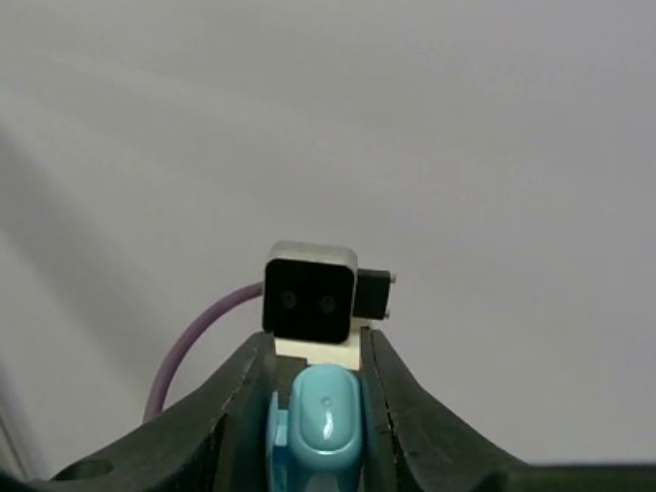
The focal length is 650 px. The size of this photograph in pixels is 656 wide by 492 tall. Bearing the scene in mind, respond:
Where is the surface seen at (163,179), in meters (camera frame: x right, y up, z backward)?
(-0.152, 0.061, -0.602)

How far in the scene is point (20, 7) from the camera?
0.583 m

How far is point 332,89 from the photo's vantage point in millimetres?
582

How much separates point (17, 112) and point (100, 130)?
0.080 metres

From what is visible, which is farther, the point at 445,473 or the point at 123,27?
the point at 123,27

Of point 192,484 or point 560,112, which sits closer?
point 192,484

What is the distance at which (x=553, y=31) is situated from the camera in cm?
57.2

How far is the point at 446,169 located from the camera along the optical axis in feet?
1.952

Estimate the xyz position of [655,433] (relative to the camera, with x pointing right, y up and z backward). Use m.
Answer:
(0.332, -0.191, -0.642)

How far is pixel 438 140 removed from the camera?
59.0 cm

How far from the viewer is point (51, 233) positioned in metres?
0.618

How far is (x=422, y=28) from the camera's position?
1.872 feet

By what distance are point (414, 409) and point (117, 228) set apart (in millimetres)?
560

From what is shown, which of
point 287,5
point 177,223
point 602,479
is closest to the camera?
point 602,479

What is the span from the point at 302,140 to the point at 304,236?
8.9 centimetres

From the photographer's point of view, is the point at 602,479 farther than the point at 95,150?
No

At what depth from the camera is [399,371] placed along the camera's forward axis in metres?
0.116

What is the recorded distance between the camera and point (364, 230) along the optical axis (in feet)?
1.991

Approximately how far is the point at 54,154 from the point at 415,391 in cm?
57.6

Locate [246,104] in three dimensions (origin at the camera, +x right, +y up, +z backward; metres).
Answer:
(-0.073, 0.127, -0.587)

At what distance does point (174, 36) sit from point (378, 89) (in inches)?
7.32

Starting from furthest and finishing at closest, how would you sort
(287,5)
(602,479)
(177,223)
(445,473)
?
1. (177,223)
2. (287,5)
3. (445,473)
4. (602,479)

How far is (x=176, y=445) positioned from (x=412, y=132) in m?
0.530
